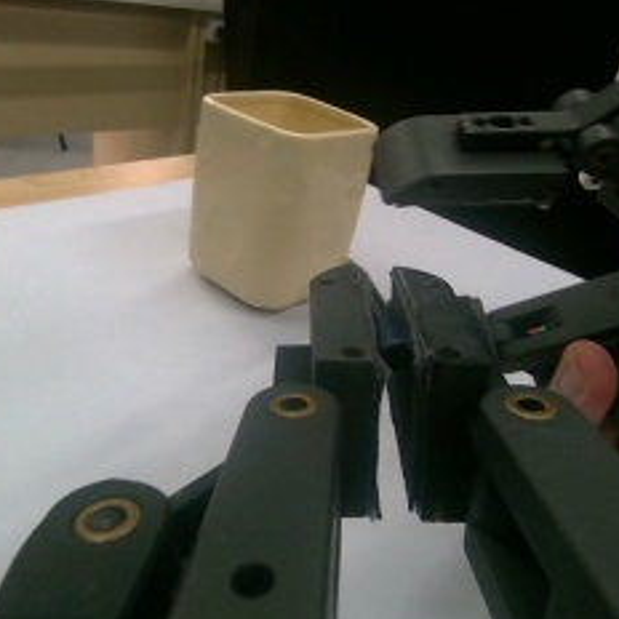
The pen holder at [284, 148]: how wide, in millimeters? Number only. 98
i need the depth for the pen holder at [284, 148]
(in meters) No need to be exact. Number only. 0.30
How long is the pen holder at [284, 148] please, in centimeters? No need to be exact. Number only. 14
